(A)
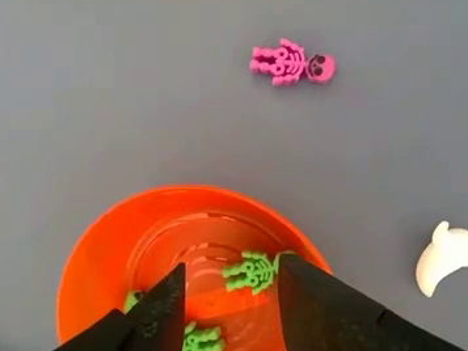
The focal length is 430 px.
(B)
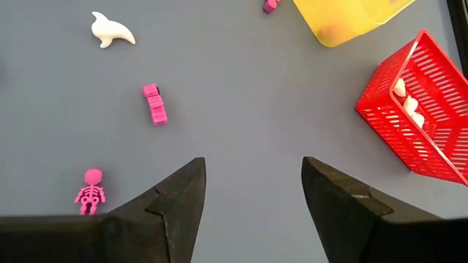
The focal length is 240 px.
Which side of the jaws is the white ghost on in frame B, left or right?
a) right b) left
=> b
